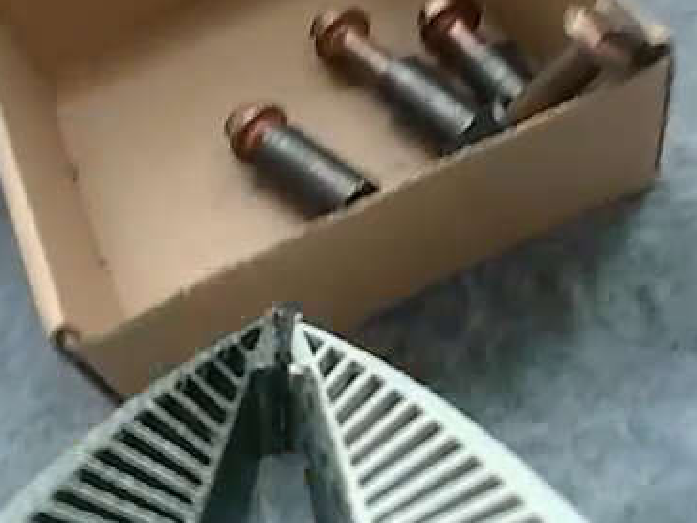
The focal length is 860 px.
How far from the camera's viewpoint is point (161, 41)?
0.988 ft

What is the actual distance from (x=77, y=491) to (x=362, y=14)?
206mm

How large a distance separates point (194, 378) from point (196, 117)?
17.7 cm

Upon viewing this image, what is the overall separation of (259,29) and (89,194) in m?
0.08

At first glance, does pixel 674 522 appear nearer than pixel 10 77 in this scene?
Yes

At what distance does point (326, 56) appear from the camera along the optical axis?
27.0cm

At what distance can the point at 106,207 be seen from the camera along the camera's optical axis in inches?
10.29

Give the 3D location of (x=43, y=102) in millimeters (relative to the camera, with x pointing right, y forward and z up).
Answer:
(-99, 277, 51)

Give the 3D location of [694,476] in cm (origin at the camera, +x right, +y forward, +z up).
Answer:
(7.2, 18.7, -4.5)

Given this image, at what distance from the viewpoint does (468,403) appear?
20.5cm

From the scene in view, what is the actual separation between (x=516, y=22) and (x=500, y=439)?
0.13 m

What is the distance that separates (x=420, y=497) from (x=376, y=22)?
21.9 cm

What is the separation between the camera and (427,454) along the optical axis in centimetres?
9.9

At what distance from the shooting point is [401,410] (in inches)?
4.13

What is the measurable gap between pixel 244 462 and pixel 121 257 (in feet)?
0.49

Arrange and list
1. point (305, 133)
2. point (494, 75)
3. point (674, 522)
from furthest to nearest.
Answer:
point (305, 133)
point (494, 75)
point (674, 522)

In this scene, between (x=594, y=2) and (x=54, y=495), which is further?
(x=594, y=2)

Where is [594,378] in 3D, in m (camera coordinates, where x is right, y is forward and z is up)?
(0.057, 0.203, -0.027)

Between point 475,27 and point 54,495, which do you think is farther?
point 475,27

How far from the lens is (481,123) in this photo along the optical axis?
0.21m

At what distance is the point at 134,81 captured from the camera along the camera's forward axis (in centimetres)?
29.2

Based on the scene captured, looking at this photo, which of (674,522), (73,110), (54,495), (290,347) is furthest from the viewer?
(73,110)

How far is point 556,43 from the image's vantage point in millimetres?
236
